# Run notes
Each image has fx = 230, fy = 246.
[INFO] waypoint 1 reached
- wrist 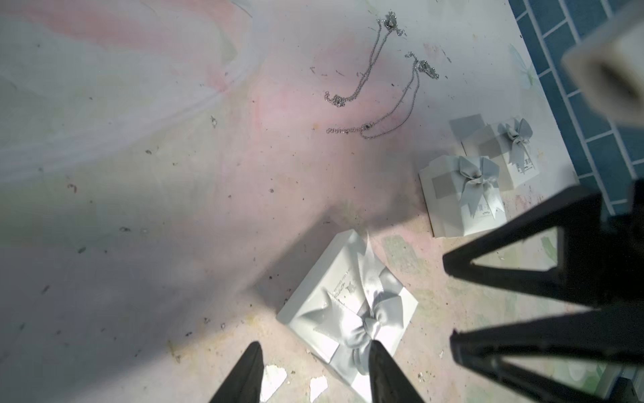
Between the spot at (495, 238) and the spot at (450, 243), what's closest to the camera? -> Depth-wise, of the spot at (495, 238) and the spot at (450, 243), the nearer is the spot at (495, 238).
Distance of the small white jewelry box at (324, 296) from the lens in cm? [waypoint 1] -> The camera sees the small white jewelry box at (324, 296) at a depth of 13.7 centimeters.
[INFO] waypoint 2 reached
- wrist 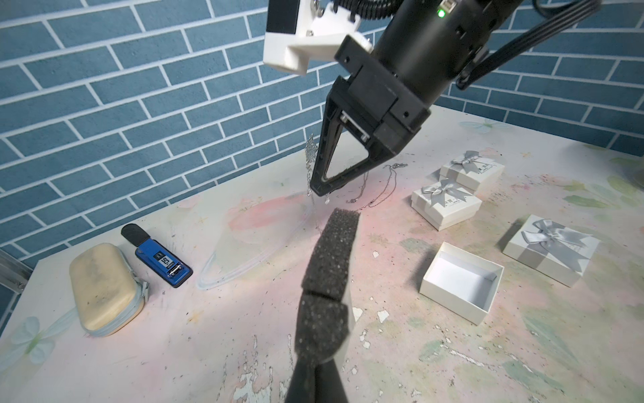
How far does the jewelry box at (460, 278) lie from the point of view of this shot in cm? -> The jewelry box at (460, 278) has a depth from the camera of 29.9 centimeters.
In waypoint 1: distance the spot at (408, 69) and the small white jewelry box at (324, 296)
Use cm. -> Straight-line distance, the spot at (408, 69) to the small white jewelry box at (324, 296): 26.6 centimeters.
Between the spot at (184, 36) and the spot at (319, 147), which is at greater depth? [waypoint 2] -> Of the pair the spot at (184, 36) and the spot at (319, 147), the one farther out is the spot at (184, 36).
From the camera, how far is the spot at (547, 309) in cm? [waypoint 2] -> In camera coordinates, the spot at (547, 309) has a depth of 26.4 centimeters.
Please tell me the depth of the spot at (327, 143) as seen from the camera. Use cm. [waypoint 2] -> The scene depth at the spot at (327, 143) is 17.7 centimeters.
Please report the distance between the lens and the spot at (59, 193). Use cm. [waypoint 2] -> The estimated depth of the spot at (59, 193) from the camera is 42.7 centimeters.
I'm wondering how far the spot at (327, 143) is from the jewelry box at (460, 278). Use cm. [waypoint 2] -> The Euclidean distance from the jewelry box at (460, 278) to the spot at (327, 143) measures 25.7 centimeters.
